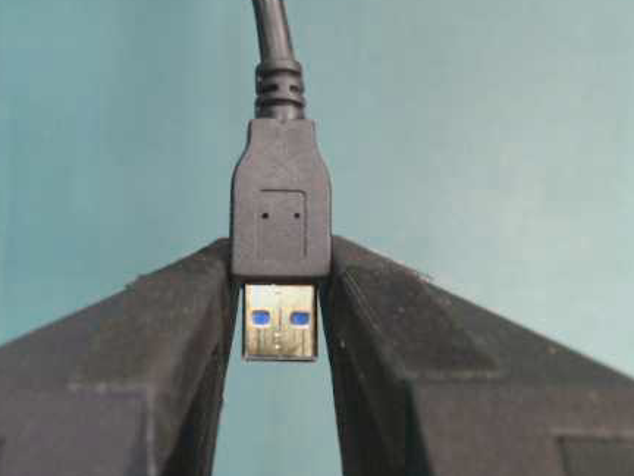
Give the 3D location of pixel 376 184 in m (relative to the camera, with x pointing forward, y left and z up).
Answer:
(0.250, -0.016, 0.014)

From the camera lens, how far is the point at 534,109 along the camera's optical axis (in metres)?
0.265

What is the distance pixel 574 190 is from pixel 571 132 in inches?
0.64

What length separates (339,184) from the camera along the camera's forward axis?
246mm

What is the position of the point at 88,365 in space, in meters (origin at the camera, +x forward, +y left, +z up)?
(0.092, 0.023, -0.013)

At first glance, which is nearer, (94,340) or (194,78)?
(94,340)

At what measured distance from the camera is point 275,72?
13.5 cm

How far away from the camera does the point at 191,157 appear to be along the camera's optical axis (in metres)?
0.231

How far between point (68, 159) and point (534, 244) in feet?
0.433

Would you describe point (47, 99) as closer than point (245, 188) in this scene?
No

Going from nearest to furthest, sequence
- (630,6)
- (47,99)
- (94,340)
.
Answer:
(94,340) → (47,99) → (630,6)

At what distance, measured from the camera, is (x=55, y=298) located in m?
0.223

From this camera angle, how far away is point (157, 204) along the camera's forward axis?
230 mm

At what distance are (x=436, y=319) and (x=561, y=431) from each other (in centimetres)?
3.1

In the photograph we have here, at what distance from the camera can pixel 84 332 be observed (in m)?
0.106

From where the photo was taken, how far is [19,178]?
21.7 centimetres

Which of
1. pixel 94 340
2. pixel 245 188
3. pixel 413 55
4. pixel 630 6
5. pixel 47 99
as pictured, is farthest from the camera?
pixel 630 6

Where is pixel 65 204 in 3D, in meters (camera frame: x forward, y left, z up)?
(0.222, 0.061, 0.008)

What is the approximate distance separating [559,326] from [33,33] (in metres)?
0.166

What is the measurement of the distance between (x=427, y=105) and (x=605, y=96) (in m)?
0.056

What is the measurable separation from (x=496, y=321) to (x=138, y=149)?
13.0cm

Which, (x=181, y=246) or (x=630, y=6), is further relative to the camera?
(x=630, y=6)

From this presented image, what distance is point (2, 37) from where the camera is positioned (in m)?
0.213
